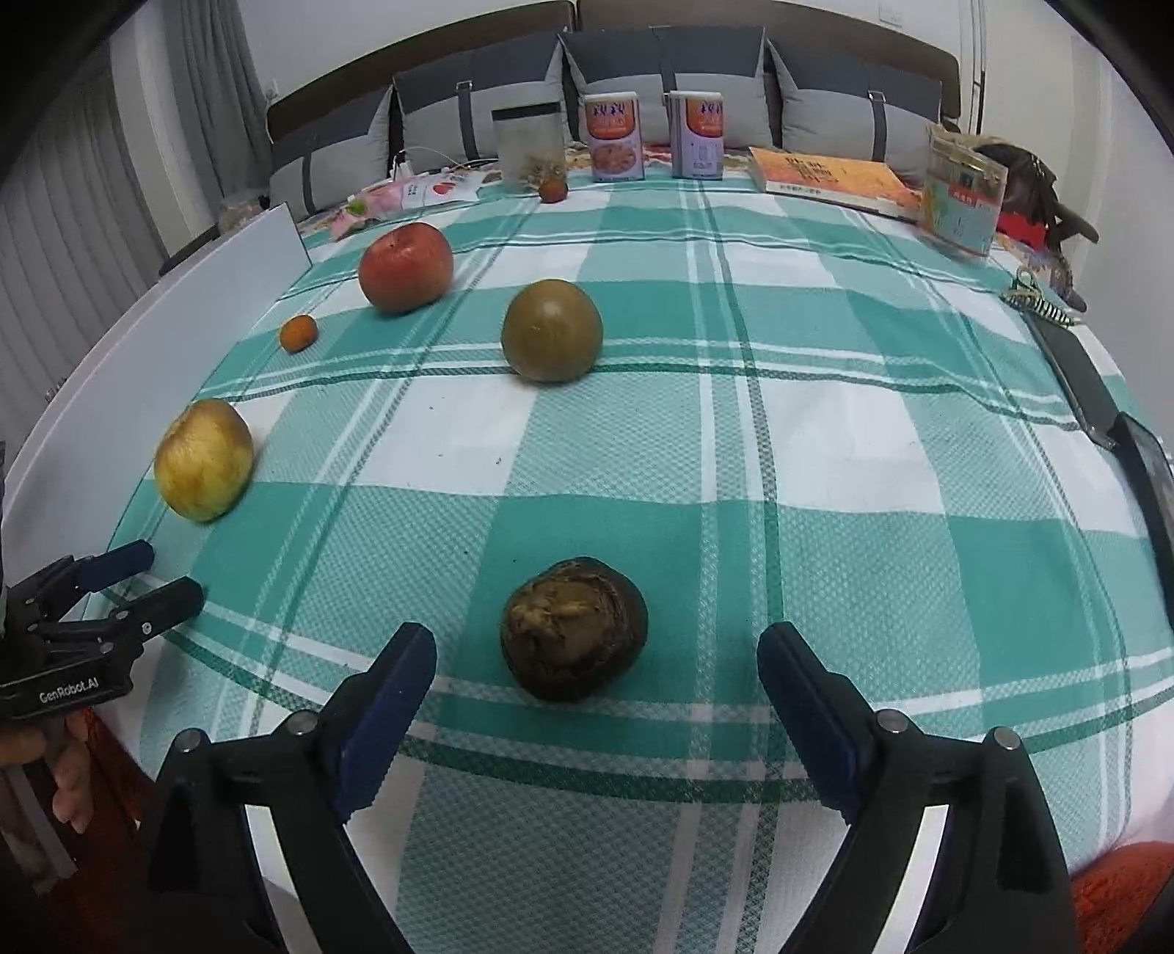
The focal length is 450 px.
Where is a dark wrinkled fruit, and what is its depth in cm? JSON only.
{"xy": [574, 630], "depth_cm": 11.0}
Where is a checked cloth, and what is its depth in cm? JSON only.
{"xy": [844, 412], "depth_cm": 17.9}
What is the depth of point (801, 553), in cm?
14.2
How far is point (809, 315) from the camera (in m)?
0.228
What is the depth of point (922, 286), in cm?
25.1
